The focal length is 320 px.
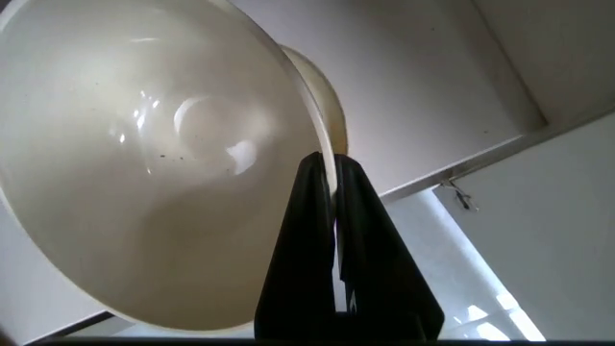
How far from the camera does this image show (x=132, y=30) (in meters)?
0.141

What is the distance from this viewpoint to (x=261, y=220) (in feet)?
0.547

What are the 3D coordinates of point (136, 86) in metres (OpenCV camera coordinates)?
(-0.089, -0.044, 0.165)

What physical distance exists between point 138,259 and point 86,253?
24mm

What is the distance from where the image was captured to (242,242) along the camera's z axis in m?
0.166

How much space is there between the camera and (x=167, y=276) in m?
0.160

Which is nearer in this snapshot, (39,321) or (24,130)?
(24,130)

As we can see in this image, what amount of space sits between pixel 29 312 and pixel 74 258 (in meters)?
0.119

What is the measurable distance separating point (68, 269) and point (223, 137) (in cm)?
9.8

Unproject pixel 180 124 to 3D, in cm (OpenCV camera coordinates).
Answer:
(-7.2, -2.7, 17.9)

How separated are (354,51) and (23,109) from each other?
0.557 ft

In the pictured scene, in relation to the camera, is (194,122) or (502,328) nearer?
(194,122)

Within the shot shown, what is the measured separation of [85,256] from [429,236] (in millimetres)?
533

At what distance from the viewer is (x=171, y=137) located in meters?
0.181

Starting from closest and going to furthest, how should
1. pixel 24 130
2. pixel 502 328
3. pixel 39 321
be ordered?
pixel 24 130 → pixel 39 321 → pixel 502 328

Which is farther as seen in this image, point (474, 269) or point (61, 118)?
point (474, 269)

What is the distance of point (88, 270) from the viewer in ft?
0.498

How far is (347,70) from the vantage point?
7.44 inches

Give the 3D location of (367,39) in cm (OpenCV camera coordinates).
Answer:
(3.7, -7.9, 18.9)

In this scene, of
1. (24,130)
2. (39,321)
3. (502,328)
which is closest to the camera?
(24,130)

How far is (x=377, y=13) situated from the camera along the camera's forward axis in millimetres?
190

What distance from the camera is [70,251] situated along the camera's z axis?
0.152 m

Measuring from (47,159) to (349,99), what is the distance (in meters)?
0.160
